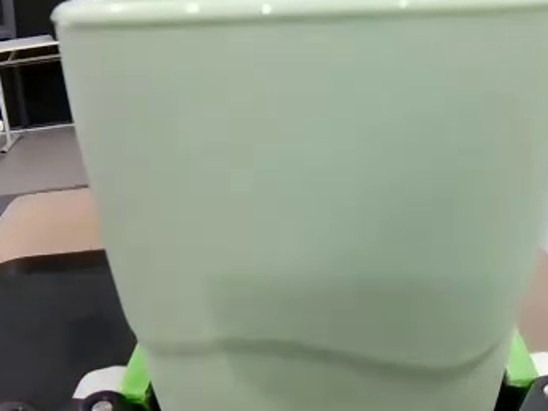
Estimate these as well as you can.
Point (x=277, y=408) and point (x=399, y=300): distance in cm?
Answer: 2.6
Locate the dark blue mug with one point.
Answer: Not visible
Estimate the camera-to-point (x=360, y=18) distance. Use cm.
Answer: 5.5
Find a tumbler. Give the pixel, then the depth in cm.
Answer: (x=316, y=241), 6.8 centimetres
